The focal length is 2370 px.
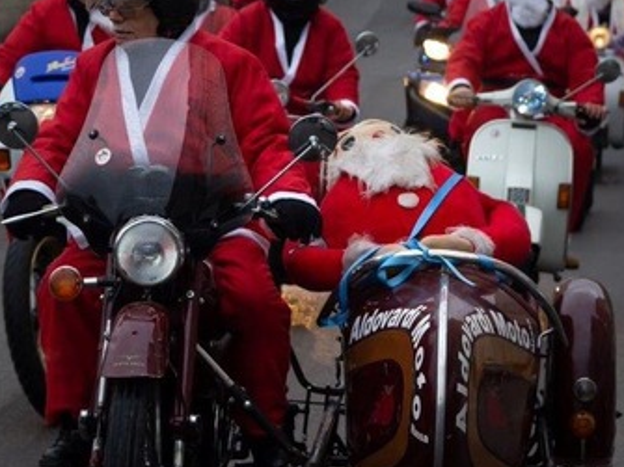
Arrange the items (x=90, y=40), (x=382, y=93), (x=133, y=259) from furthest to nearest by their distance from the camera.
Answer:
1. (x=382, y=93)
2. (x=90, y=40)
3. (x=133, y=259)

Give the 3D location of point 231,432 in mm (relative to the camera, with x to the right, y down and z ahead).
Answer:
(-223, 554, 6599)

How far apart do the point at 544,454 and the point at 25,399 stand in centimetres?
305

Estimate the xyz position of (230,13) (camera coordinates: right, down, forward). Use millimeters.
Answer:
(-461, -1236, 13315)

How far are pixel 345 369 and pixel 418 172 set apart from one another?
84 cm

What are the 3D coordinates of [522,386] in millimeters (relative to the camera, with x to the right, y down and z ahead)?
(566, 410, 6381)

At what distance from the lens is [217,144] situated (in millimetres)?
6359

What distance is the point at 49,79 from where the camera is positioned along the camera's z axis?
10.5 meters

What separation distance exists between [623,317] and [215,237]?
18.6ft

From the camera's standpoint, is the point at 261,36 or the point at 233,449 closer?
the point at 233,449

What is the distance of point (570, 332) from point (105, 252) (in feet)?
4.68

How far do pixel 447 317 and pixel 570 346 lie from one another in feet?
2.36

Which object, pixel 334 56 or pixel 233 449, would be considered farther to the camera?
pixel 334 56

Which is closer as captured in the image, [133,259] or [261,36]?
[133,259]

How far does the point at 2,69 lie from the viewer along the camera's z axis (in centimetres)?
1099

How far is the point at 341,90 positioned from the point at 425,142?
166 inches

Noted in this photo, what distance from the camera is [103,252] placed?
251 inches

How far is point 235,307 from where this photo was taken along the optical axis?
6.41m

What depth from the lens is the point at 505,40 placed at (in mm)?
12644

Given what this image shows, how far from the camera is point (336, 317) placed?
681 centimetres

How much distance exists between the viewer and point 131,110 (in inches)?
247

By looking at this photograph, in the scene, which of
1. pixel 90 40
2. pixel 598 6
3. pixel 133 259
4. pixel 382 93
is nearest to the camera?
pixel 133 259

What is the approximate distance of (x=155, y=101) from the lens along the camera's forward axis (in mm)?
6294
